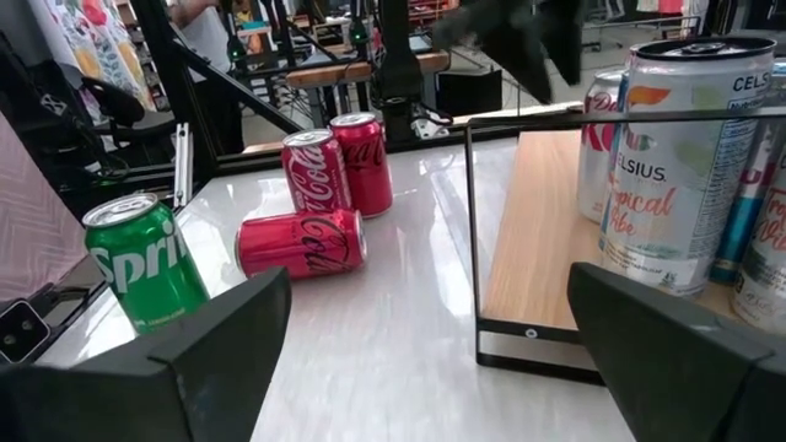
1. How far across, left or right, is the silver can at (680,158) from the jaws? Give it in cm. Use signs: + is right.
+13.5
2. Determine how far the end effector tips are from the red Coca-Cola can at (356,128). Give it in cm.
37.0
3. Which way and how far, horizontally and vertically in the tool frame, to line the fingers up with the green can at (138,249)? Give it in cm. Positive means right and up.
[-20.7, -7.3]
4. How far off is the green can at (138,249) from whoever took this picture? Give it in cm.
30.9
